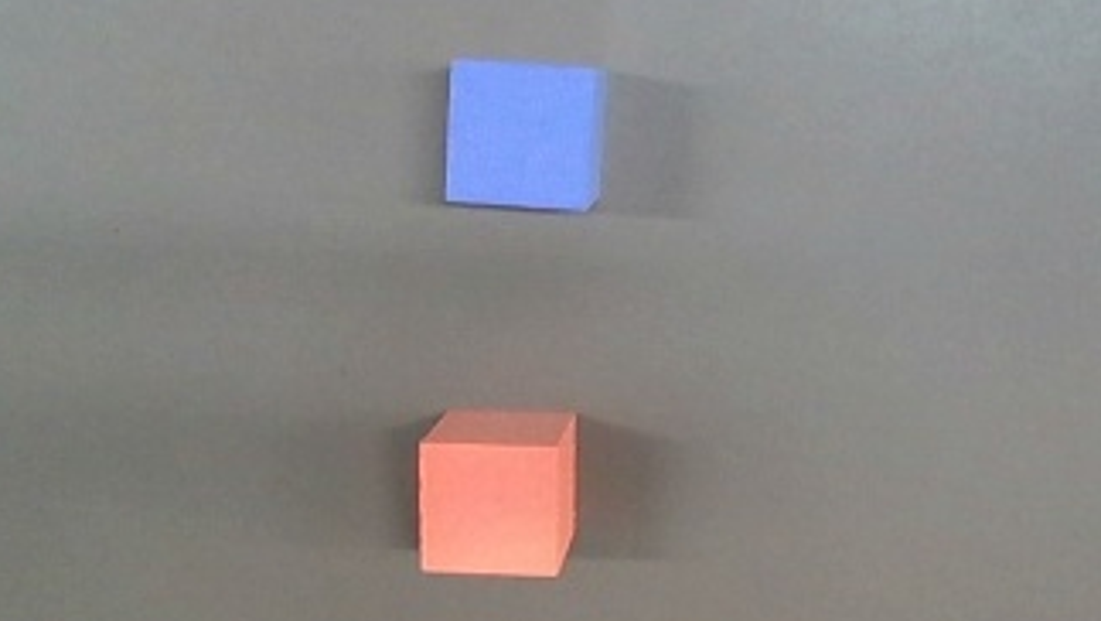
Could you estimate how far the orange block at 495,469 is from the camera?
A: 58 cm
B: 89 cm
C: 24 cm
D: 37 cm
A

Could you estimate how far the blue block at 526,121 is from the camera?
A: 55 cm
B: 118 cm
A

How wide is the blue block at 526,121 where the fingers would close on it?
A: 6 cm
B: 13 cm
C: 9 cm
A

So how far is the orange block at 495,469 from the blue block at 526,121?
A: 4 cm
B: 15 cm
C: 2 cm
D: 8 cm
B

